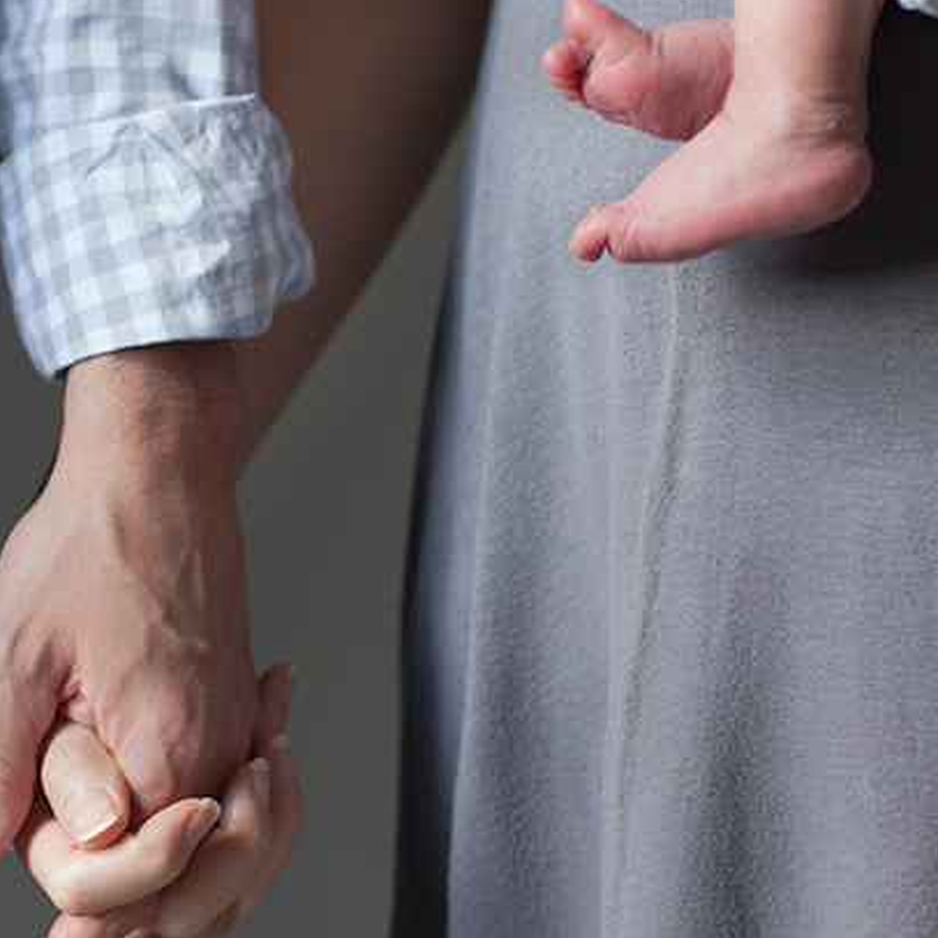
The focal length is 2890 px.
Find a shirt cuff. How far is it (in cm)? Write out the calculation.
Location: (151, 232)
Opposite edges: (5, 269), (287, 192)
Apparent size = sqrt((287 - 5)**2 + (269 - 192)**2) = 292 px
Physical size ~ 11.0 cm
Distance = focal length * physical size / apparent size = 2890 * 11.0 / 292 = 108.9 cm
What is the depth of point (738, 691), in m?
1.035
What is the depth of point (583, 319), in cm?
109.7
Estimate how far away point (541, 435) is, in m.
1.130
